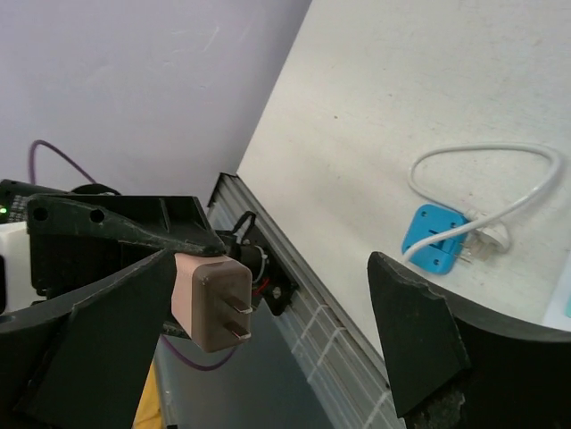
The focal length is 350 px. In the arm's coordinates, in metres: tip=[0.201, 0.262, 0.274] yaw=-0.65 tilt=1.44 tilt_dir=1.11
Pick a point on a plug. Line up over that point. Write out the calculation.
Plug: at (211, 306)
Spot straight below the gripper: (533, 320)
Error right in the image ~ -0.032 m
Error up in the image ~ -0.017 m (measured in the arm's xy plane; from this camera angle, the point appears above the landing spot)
Image right, in the arm's axes = (cos(yaw), sin(yaw)) = (cos(-0.65), sin(-0.65)) = (0.796, -0.605)
Image up, in the arm's axes = (-sin(yaw), cos(yaw)) = (0.605, 0.796)
Move = error right * image right + error up * image up = -0.032 * (0.796, -0.605) + (-0.017) * (0.605, 0.796) = (-0.036, 0.006) m
New position = tip + move = (0.201, 0.262) + (-0.036, 0.006) = (0.165, 0.268) m
Distance to move = sqrt((-0.036)**2 + 0.006**2) = 0.036 m
Lined up to begin with (within 0.02 m)? 0.036 >= 0.02, so no
